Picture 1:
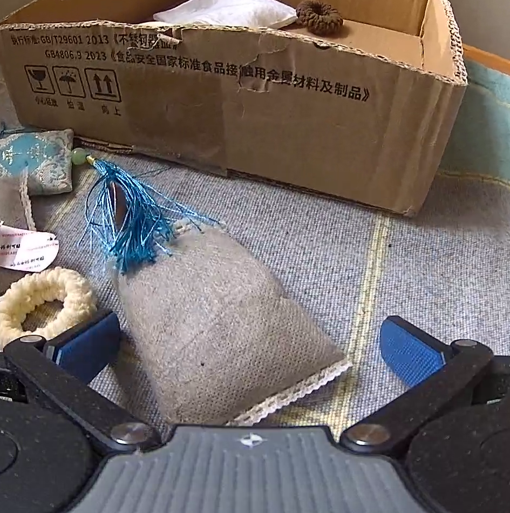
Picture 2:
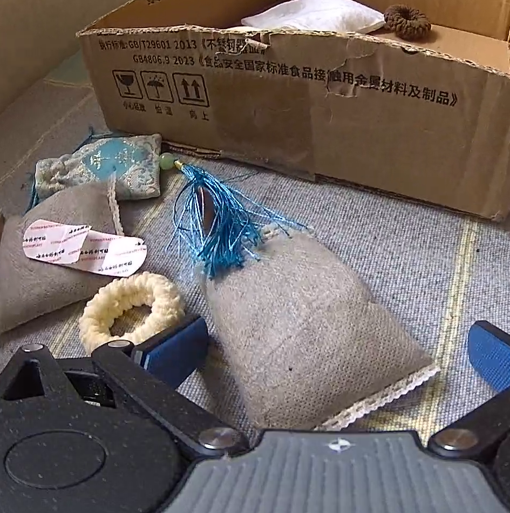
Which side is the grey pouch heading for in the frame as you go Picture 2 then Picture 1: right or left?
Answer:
Left.
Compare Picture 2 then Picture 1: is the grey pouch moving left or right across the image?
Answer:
Left.
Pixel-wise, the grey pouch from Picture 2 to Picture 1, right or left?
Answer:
Left.
